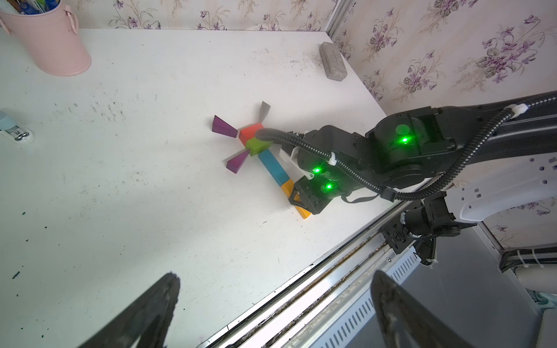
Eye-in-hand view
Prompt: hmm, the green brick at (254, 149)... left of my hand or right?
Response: Left

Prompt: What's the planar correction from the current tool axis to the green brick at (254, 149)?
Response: Left 49 millimeters; down 75 millimeters

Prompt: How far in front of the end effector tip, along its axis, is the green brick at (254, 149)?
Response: About 367 millimeters

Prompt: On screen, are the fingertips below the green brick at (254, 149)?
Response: Yes

